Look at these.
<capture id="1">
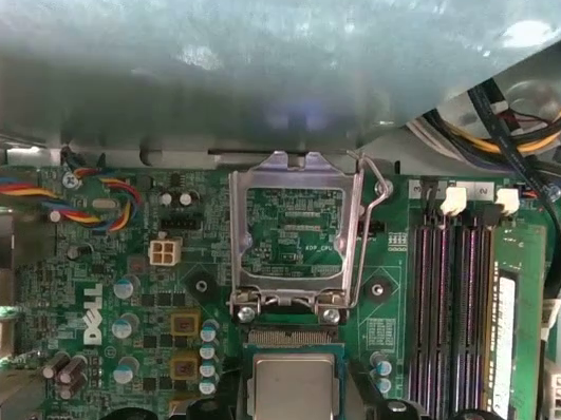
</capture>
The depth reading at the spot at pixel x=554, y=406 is 161 mm.
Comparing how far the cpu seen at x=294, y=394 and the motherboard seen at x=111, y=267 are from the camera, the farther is the motherboard.
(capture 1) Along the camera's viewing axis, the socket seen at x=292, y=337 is 176 mm out.
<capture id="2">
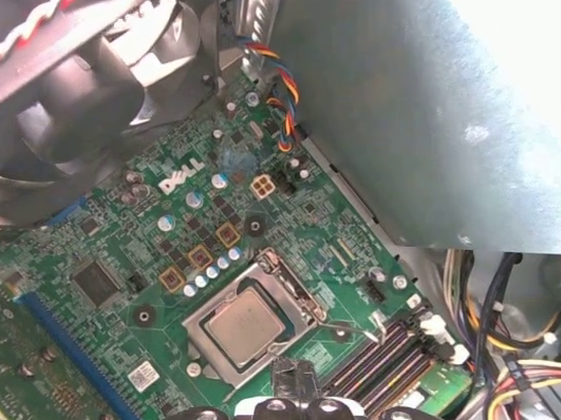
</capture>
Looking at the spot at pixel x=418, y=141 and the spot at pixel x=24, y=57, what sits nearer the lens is the spot at pixel x=24, y=57.
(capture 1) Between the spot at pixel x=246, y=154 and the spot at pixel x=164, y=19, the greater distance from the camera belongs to the spot at pixel x=246, y=154.
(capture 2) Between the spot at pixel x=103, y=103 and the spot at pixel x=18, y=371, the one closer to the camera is the spot at pixel x=103, y=103.
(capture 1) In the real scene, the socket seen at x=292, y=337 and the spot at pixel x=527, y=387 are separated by 88 mm, point to point.
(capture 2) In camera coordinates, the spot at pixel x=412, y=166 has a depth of 171 mm.
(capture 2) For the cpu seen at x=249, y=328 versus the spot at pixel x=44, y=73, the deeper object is the cpu seen at x=249, y=328.
